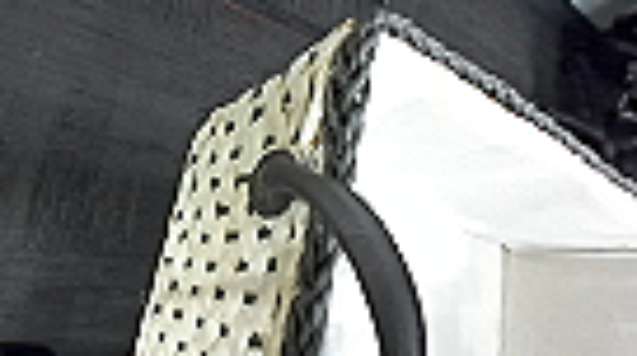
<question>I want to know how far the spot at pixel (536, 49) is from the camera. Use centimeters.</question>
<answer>180.7</answer>
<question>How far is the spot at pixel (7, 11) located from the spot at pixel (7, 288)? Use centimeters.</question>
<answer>44.8</answer>
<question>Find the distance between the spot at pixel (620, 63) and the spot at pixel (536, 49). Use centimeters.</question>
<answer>66.0</answer>
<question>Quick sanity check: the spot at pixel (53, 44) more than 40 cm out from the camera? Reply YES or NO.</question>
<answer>YES</answer>
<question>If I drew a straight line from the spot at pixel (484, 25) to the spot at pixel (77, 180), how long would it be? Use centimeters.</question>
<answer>144.7</answer>
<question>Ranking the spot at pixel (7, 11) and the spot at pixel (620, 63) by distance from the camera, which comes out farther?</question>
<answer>spot at pixel (620, 63)</answer>
